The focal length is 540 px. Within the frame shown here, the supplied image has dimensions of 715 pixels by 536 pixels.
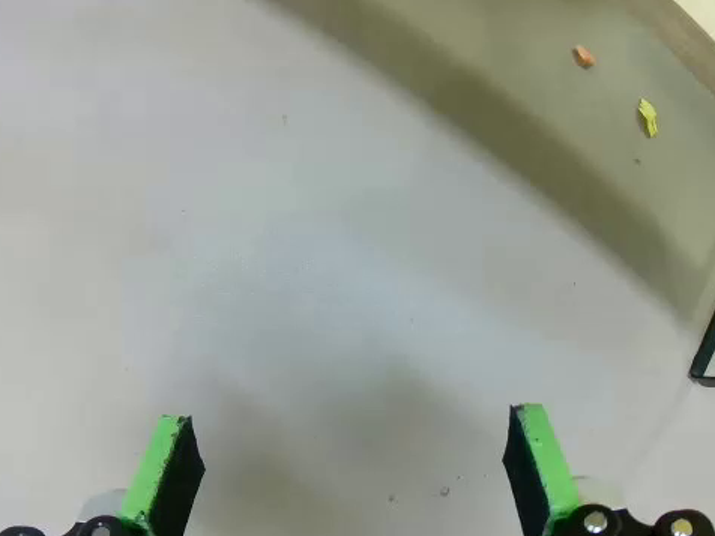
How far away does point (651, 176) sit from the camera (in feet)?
0.93

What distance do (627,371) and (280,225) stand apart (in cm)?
19.9

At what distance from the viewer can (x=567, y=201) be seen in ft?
0.89

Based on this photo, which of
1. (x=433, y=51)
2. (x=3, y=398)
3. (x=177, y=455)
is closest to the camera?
(x=177, y=455)

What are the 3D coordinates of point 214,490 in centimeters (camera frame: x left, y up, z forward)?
(6.6, -10.3, 23.2)

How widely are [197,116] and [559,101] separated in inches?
7.59

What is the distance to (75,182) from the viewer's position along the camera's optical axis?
0.774 ft

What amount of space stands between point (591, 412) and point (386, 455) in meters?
0.11

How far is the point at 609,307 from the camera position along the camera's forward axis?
270mm

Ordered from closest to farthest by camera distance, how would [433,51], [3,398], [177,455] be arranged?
[177,455] → [3,398] → [433,51]

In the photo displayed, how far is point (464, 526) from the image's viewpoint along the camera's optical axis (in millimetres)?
248

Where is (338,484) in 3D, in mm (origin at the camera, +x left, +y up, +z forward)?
(8, -101, 241)

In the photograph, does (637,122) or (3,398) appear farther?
(637,122)

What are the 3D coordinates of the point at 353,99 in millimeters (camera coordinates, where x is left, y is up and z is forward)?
(2, 83, 260)

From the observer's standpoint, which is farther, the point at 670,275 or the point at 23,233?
the point at 670,275

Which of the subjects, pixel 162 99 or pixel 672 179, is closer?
pixel 162 99

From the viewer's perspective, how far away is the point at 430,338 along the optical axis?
0.834ft

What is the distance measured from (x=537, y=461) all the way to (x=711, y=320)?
0.25 meters

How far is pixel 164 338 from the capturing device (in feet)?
0.77

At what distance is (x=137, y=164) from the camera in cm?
24.1

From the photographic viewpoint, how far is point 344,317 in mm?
249

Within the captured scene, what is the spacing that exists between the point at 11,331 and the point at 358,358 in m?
0.17

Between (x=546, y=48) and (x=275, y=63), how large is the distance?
153mm
